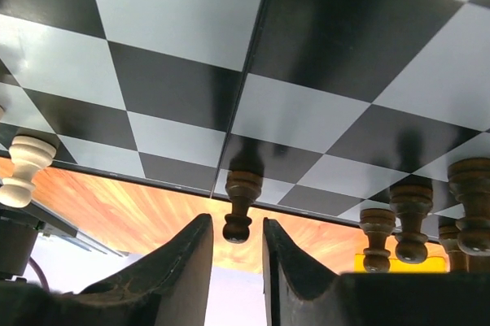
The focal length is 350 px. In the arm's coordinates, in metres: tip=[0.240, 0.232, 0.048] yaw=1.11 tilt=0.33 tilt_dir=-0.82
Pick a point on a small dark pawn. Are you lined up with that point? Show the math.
Small dark pawn: at (244, 182)
Spot straight below the gripper: (240, 185)
Gap right in the picture ≈ 0.002 m
Gap up in the picture ≈ 0.016 m
Picture right, in the arm's axes = (cos(yaw), sin(yaw)) = (cos(1.11), sin(1.11)) = (0.445, 0.896)
Picture up, in the arm's axes = (-sin(yaw), cos(yaw)) = (-0.896, 0.445)
Move = gap right × picture right + gap up × picture up = 0.002 × (0.445, 0.896) + 0.016 × (-0.896, 0.445) = (-0.013, 0.009) m
Goal = tip + move = (0.240, 0.232) + (-0.013, 0.009) = (0.227, 0.241) m
Distance to move = √((-0.013)² + 0.009²) = 0.016 m
Lined up (within 0.02 m)? 0.016 < 0.02, so yes
